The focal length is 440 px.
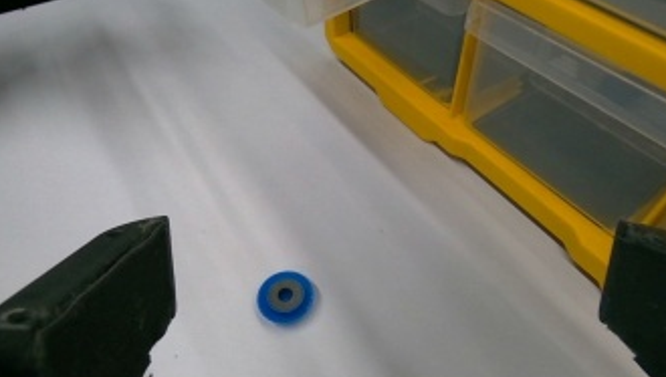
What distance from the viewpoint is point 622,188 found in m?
0.20

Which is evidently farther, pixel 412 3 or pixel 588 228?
pixel 412 3

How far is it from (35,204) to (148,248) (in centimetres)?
25.4

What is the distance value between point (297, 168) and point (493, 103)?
126 millimetres

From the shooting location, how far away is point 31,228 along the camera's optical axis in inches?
10.55

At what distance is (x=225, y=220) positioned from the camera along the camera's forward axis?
10.40 inches

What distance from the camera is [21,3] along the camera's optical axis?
17.74 inches

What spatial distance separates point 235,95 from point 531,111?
0.704 feet

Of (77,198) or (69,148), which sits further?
(69,148)

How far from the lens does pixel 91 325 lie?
2.51 inches

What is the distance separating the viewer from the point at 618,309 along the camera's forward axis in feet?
0.26

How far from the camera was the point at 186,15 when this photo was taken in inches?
16.64

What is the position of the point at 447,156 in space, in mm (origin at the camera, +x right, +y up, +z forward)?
(75, 21, 289)

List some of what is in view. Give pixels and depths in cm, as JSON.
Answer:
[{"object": "washer", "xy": [283, 295], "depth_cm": 22.8}]

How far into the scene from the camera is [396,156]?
291mm

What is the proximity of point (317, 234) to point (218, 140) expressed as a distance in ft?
0.36

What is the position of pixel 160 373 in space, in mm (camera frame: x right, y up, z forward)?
(-82, -88, 208)
